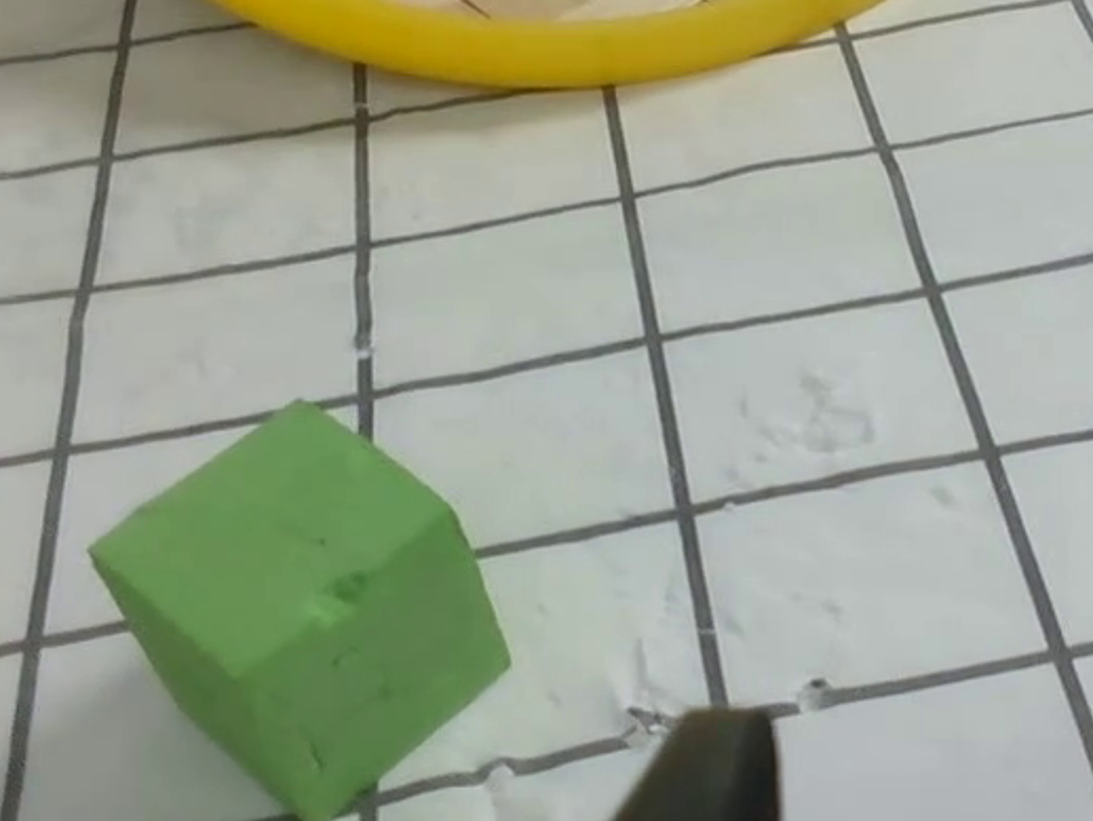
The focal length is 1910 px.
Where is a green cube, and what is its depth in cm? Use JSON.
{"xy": [304, 602], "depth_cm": 22.6}
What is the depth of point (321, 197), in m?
0.344
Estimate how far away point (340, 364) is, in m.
0.310
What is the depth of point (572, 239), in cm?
32.9
